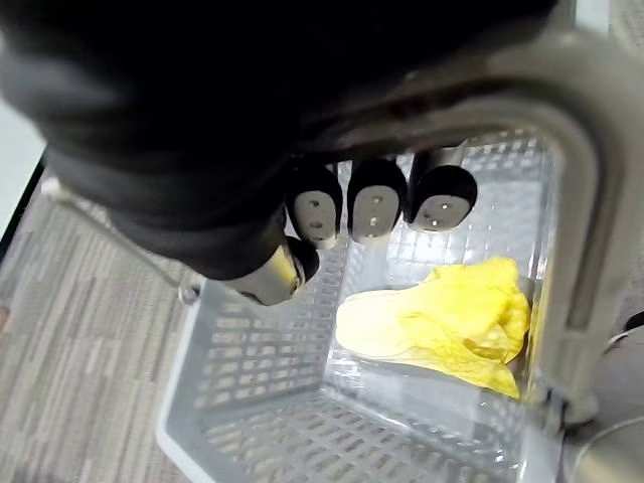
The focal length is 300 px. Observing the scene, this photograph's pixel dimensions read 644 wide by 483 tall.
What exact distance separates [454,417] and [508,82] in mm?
323

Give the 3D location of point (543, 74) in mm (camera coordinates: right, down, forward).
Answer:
(40, -31, 52)

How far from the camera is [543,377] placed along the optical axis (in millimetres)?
122

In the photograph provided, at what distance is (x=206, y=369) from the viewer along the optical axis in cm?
27.3

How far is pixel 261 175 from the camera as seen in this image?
6.3 centimetres

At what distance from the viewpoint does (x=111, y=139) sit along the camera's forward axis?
0.158 feet

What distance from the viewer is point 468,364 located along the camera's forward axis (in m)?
0.263

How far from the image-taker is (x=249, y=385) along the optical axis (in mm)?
307

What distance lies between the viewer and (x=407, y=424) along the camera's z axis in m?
0.311

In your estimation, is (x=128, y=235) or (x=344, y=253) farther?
(x=344, y=253)

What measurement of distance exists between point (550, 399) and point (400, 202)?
11.4 cm

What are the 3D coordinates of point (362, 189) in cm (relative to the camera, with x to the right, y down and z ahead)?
(1.5, -1.9, 9.2)

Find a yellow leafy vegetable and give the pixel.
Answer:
(447, 313)

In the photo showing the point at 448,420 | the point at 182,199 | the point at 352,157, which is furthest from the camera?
the point at 448,420

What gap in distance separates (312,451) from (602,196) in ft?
0.896

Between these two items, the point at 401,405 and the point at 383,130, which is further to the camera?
the point at 401,405

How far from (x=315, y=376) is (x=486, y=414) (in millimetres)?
179

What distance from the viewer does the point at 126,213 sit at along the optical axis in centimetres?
6.3
